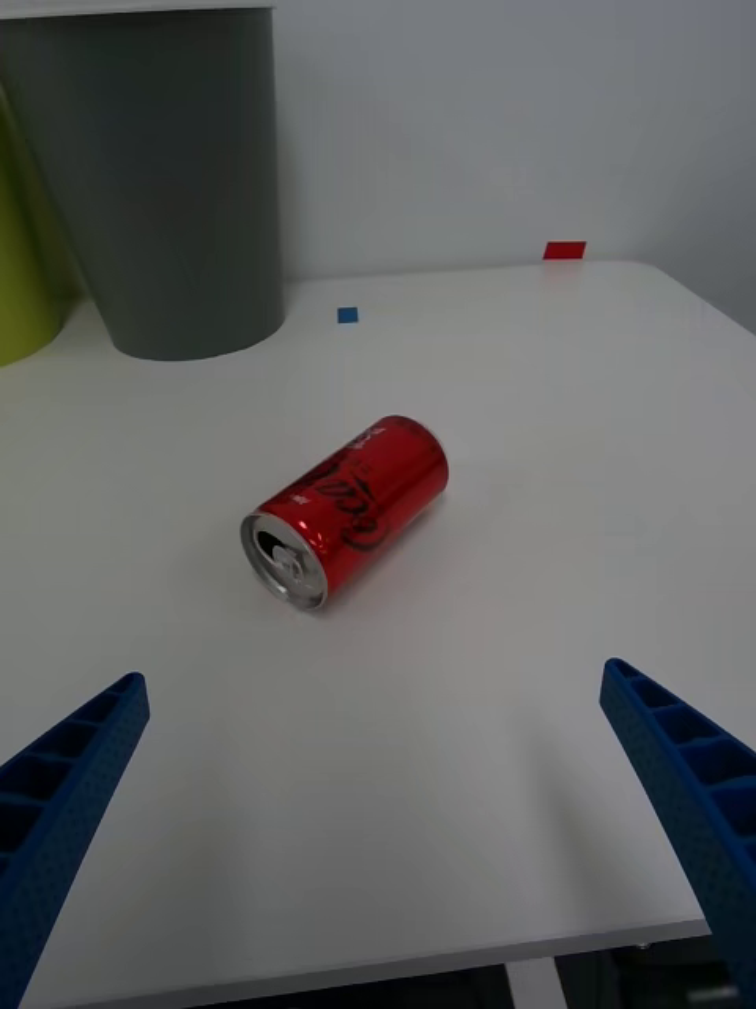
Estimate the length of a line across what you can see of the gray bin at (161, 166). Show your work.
Real size ≈ 16.5 cm
Edge pixels: (49, 190), (276, 181)
Apparent size = √((276 - 49)² + (190 - 181)²) = 227 px
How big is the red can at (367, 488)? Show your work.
Real size ≈ 11.0 cm
Edge pixels: (263, 579), (430, 435)
Apparent size = √((430 - 263)² + (579 - 435)²) = 221 px
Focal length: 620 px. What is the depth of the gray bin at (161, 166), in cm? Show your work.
Depth = focal length × real size / apparent size = 620 × 16.5 / 227 = 45.1 cm
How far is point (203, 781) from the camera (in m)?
0.23
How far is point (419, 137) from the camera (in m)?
0.58
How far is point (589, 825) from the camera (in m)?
0.21
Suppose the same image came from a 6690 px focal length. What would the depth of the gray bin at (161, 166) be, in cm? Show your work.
Depth = focal length × real size / apparent size = 6690 × 16.5 / 227 = 486.3 cm
